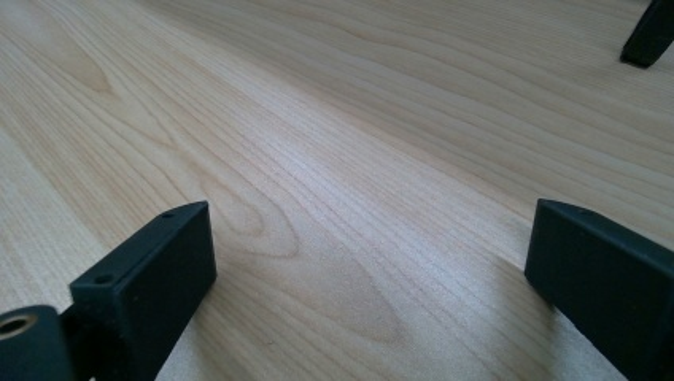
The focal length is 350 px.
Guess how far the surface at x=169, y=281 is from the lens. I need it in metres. 0.066 metres
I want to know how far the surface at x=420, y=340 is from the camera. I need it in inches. 3.5 inches
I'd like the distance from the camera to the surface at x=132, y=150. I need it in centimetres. 12.9 centimetres
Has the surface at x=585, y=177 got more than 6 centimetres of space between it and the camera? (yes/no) Yes
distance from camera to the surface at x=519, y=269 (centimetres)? 10.0 centimetres
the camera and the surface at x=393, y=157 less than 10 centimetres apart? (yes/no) No
